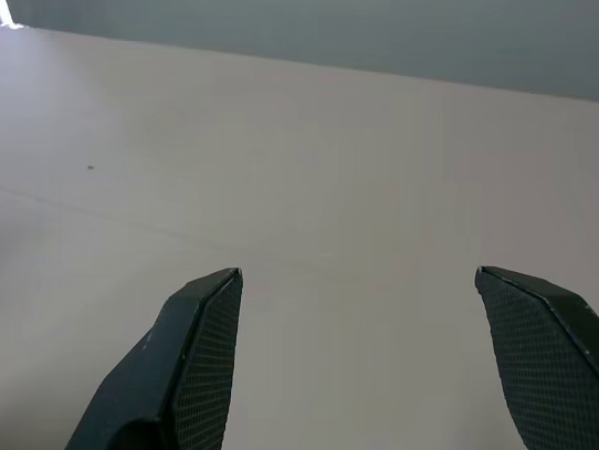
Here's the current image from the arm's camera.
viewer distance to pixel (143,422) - 6 cm
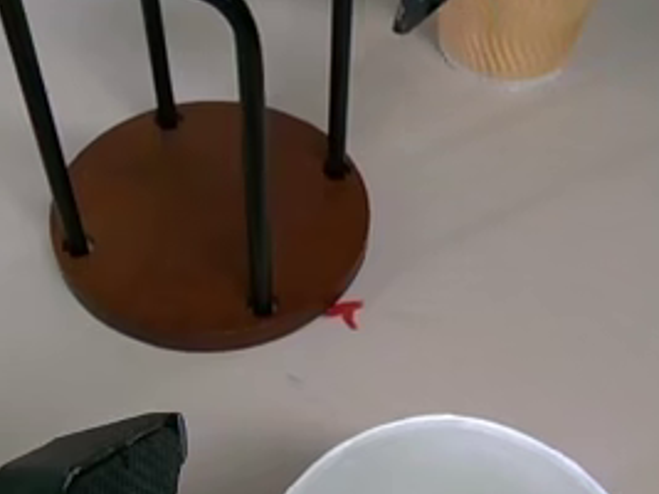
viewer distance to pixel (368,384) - 30 cm
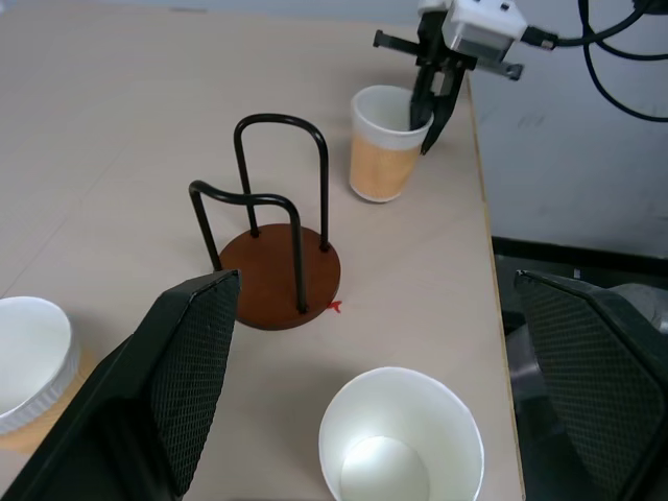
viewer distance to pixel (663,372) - 6 cm
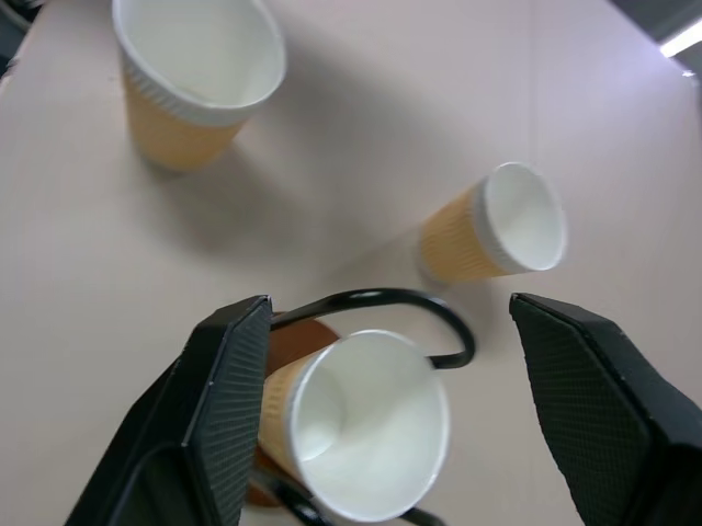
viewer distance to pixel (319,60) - 33 cm
